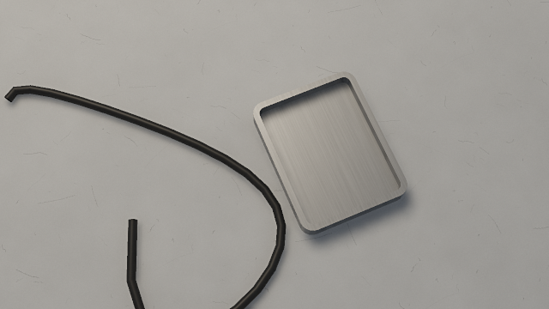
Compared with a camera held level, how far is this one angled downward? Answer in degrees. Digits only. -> 71
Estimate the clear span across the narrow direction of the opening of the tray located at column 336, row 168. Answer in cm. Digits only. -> 7
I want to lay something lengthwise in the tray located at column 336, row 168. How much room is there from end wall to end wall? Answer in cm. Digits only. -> 10
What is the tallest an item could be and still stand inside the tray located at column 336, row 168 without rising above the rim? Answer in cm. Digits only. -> 1
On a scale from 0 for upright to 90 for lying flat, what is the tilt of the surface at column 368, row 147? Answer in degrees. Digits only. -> 90
